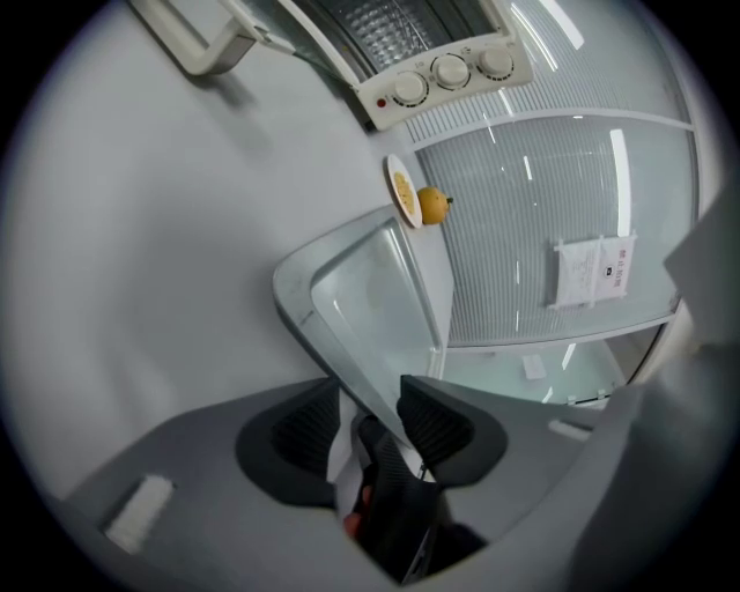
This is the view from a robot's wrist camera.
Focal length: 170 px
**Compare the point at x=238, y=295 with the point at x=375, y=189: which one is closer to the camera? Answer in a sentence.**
Checking the point at x=238, y=295 against the point at x=375, y=189, the one with less depth is the point at x=238, y=295.

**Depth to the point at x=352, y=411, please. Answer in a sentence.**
In camera coordinates, the point at x=352, y=411 has a depth of 0.125 m.

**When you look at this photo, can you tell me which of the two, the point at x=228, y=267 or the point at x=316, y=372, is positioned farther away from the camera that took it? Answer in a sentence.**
Depth comparison of the point at x=228, y=267 and the point at x=316, y=372: the farther is the point at x=316, y=372.

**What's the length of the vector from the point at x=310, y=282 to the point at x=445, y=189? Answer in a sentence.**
A straight line from the point at x=310, y=282 to the point at x=445, y=189 would be 0.728 m long.

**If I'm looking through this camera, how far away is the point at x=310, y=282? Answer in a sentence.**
The picture puts the point at x=310, y=282 at a depth of 0.098 m.

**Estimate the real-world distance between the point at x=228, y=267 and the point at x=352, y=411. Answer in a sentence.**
Going straight from the point at x=228, y=267 to the point at x=352, y=411 covers 0.133 m.

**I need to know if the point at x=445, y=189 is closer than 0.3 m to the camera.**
no

